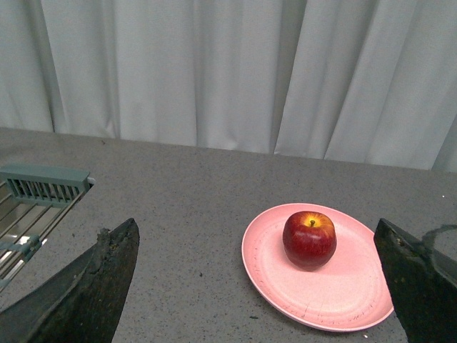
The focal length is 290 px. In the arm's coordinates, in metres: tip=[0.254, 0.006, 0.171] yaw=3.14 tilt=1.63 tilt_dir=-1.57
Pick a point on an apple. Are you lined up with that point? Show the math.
Apple: at (309, 239)
Spot straight below the gripper: below the picture
Gap right in the picture ≈ 0.108 m
Gap up in the picture ≈ 0.227 m
Picture right, in the arm's axes = (cos(yaw), sin(yaw)) = (cos(3.14), sin(3.14)) = (-1.000, 0.002)
Picture up, in the arm's axes = (-sin(yaw), cos(yaw)) = (-0.002, -1.000)
Move = gap right × picture right + gap up × picture up = 0.108 × (-1.000, 0.002) + 0.227 × (-0.002, -1.000) = (-0.108, -0.227) m
Goal = tip + move = (0.254, 0.006) + (-0.108, -0.227) = (0.146, -0.221) m
Distance to move = √((-0.108)² + (-0.227)²) = 0.251 m
Lined up (within 0.02 m)? 0.251 ≥ 0.02, so no
